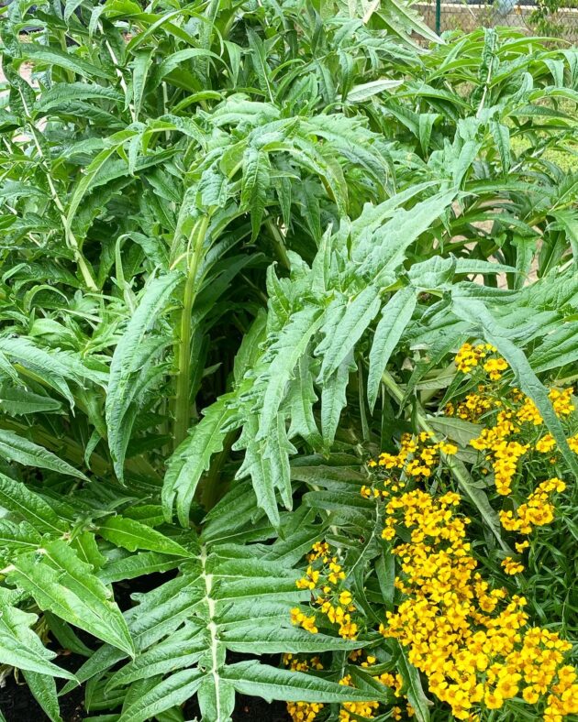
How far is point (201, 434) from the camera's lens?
1.23 m

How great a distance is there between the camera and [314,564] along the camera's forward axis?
4.17ft

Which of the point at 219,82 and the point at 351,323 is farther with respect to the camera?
the point at 219,82

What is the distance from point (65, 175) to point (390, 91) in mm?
895

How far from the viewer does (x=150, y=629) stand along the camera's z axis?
1.18 metres

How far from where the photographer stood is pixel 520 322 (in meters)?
1.12

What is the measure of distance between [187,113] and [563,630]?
1286 mm

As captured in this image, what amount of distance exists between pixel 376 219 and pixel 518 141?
447cm

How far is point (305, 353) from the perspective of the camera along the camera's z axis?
1127mm

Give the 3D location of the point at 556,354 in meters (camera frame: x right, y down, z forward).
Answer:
(0.37, -0.01, 1.07)

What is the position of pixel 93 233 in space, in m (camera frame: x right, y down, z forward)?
(-0.43, -0.28, 1.70)

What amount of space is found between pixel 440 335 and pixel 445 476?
488 millimetres

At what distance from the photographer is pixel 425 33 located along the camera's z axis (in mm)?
1861

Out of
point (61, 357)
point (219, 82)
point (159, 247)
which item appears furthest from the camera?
point (219, 82)

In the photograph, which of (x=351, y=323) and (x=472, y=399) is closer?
(x=351, y=323)

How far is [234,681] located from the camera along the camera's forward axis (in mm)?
1083

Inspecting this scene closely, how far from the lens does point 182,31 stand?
1.52m

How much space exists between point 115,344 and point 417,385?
0.59 meters

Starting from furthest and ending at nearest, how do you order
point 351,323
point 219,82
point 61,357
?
point 219,82, point 61,357, point 351,323

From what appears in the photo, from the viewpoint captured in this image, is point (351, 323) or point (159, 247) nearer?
point (351, 323)

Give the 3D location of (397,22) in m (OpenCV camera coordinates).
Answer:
(0.27, -0.86, 1.96)

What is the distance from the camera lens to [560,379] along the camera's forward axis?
1.49 m

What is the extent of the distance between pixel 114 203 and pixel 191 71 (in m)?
0.34
